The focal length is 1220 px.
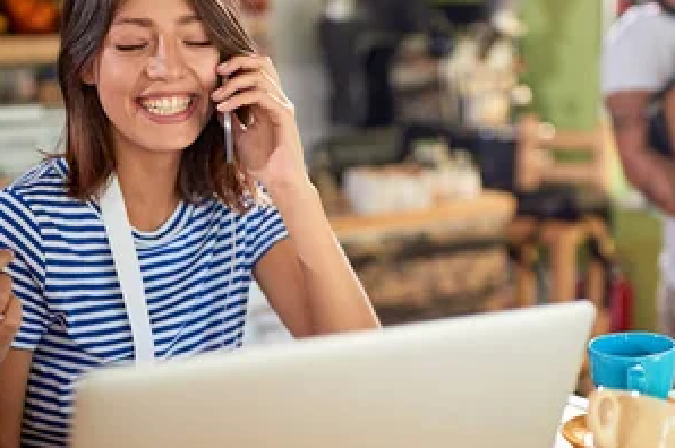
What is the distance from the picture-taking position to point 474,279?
426 cm

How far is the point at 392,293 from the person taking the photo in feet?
13.3

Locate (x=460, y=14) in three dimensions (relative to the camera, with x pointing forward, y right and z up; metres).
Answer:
(5.29, 0.53, 0.90)

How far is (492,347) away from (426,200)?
326 cm

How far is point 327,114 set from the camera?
18.1 feet

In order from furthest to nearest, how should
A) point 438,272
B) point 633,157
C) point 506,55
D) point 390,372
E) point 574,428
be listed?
point 506,55 > point 438,272 > point 633,157 > point 574,428 > point 390,372

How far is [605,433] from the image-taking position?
3.31 ft

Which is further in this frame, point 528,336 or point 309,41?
point 309,41

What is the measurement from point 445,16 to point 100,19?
12.9 ft

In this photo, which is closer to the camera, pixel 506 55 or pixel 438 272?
pixel 438 272

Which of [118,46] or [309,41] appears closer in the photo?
[118,46]

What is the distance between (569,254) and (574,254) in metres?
0.15

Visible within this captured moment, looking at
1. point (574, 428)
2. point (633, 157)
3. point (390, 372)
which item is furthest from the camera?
point (633, 157)

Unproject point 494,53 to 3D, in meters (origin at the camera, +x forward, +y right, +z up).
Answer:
(4.99, 0.64, 0.70)

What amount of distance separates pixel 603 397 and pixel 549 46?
14.9 feet

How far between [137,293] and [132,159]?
0.60ft

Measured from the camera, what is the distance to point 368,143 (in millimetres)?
4784

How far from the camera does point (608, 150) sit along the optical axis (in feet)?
16.7

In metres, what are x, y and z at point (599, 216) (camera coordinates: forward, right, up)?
(4.90, 1.05, 0.03)

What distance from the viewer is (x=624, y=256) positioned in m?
5.00

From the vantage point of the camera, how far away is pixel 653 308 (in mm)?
4905

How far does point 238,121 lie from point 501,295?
290 cm

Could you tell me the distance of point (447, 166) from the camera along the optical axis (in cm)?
430
